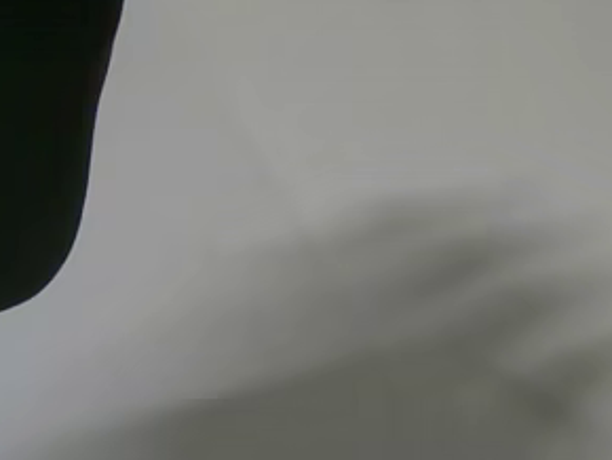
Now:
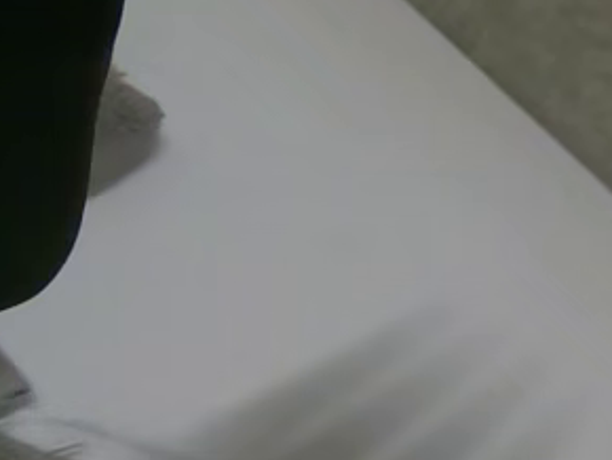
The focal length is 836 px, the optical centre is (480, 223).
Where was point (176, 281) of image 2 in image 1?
[572, 241]
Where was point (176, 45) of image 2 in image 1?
[545, 7]
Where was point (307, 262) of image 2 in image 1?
out of view
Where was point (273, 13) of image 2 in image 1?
out of view
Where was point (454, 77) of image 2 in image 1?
out of view
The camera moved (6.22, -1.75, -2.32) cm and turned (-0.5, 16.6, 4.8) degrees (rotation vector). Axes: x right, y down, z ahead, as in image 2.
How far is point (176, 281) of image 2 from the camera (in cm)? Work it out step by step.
Same point in image 1: (572, 241)
Lens distortion: small
Corrected for the turn = (572, 241) rotated by (0.5, -16.6, -4.8) degrees = (329, 236)
Shift in x = 329 - 176 = 153 px
Pixels from centre = 329 - 480 = -151 px
Depth = (focal length * move right - pixels from centre * move ahead) / shift = (836 * 6.22 - (-151) * (-2.32)) / 153 = (5199.92 - 350.32) / 153 = 4849.6 / 153 = 31.7 cm
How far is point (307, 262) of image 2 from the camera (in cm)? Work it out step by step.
Same point in image 1: out of view, so can't triangulate
Estimated depth ≈ 36.4 cm
